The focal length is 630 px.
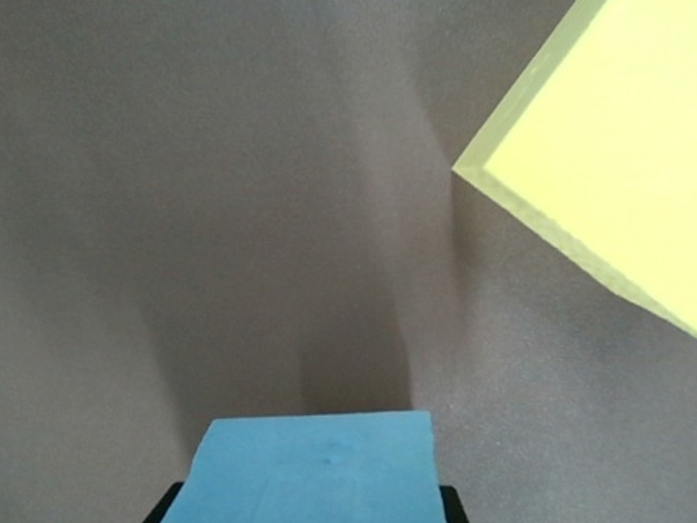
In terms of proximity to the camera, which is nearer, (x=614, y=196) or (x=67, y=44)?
(x=614, y=196)

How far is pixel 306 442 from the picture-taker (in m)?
0.153

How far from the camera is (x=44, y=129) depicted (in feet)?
0.606

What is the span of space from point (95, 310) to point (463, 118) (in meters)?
0.123

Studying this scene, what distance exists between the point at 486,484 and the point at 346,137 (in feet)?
0.375

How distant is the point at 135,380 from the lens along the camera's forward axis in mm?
195

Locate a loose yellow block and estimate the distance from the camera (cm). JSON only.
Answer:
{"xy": [681, 113], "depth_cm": 11.8}

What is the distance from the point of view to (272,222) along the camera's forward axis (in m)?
0.185

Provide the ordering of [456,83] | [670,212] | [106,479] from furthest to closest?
[106,479] → [456,83] → [670,212]

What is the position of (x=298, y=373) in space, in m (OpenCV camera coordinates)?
(-0.015, 0.035, 0.192)

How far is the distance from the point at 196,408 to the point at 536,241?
4.52 inches

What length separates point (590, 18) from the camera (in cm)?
12.1

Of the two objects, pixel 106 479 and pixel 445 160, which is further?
pixel 106 479

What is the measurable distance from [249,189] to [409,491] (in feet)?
0.317

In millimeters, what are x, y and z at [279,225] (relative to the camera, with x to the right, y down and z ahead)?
(-20, -10, 185)

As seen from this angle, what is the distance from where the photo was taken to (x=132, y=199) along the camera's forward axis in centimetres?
18.6

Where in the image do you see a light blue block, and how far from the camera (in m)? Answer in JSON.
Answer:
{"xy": [311, 512], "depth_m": 0.125}

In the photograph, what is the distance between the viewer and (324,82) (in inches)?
7.03

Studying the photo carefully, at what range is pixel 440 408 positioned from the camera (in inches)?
7.51
